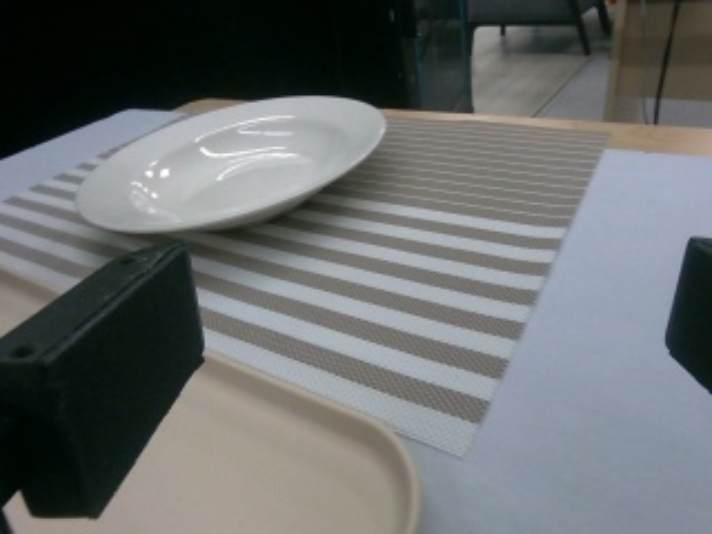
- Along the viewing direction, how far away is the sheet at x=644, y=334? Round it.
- Maybe 19 centimetres.
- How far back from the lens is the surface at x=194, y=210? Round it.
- It's 35 centimetres away.
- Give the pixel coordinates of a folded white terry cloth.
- I can't see the folded white terry cloth here.
